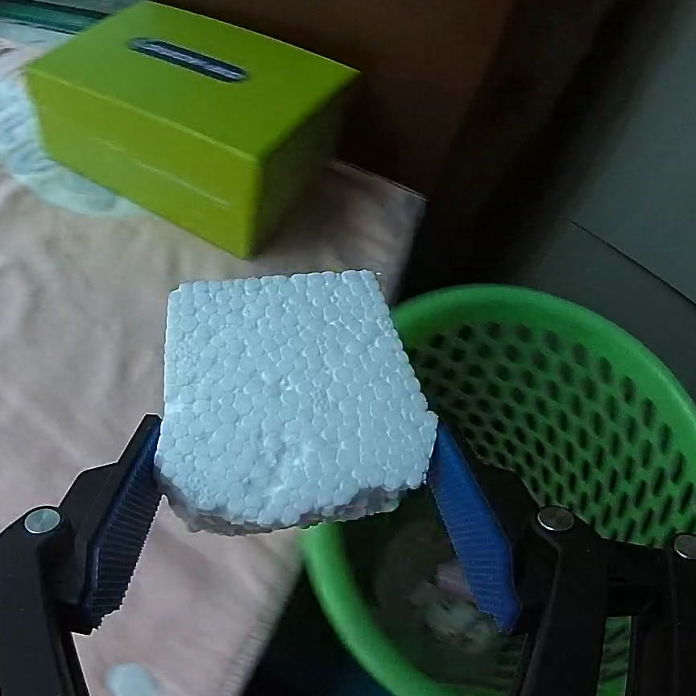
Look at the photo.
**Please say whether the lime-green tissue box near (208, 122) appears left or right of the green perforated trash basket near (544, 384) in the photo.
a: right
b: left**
b

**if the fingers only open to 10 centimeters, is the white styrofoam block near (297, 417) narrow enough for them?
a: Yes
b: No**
a

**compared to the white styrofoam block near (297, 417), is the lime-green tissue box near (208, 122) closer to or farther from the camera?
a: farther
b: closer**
a

